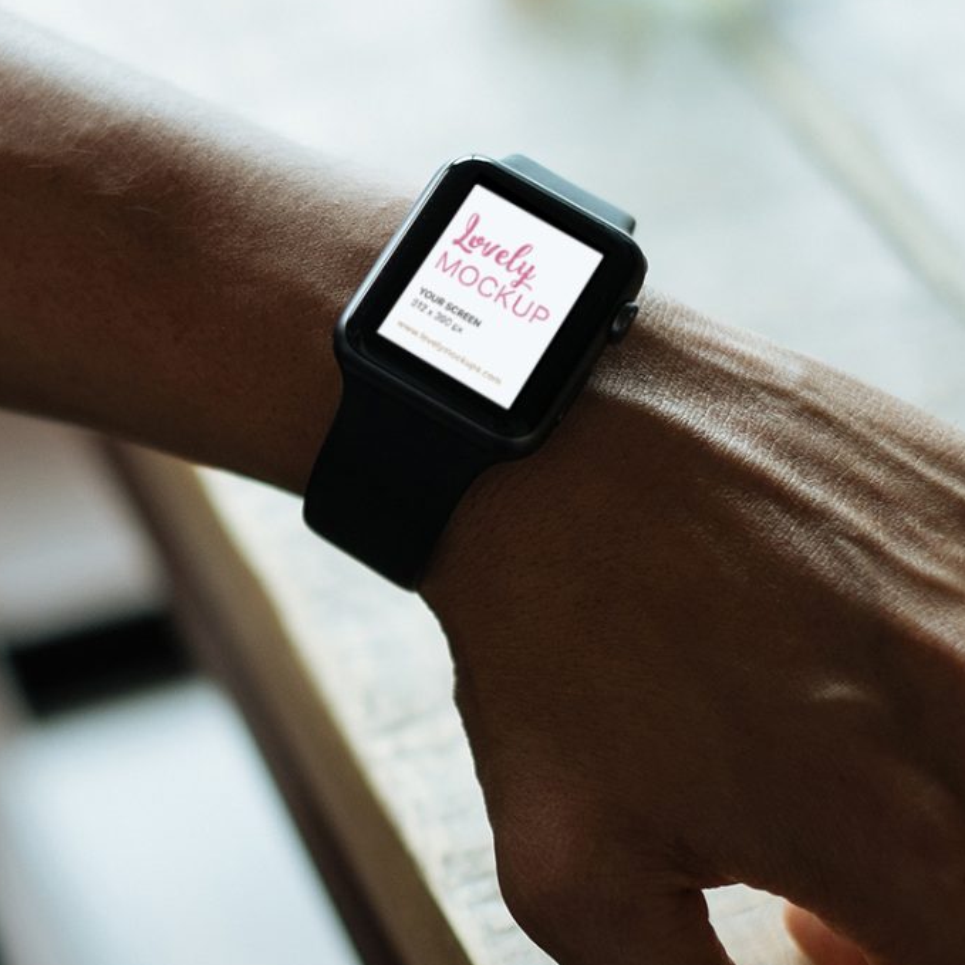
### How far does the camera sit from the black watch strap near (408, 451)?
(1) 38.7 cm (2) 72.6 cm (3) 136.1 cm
(1) 38.7 cm

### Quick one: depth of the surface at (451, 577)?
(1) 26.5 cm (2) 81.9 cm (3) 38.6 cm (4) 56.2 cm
(3) 38.6 cm

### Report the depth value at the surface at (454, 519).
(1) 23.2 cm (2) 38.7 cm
(2) 38.7 cm

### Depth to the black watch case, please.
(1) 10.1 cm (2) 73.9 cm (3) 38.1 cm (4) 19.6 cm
(3) 38.1 cm

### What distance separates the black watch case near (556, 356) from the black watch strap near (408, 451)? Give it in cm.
2.7 cm

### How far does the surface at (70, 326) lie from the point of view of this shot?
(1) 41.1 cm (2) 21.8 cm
(1) 41.1 cm

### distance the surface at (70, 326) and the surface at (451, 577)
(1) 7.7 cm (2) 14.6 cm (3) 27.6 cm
(1) 7.7 cm

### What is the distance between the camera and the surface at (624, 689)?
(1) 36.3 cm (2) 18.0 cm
(1) 36.3 cm

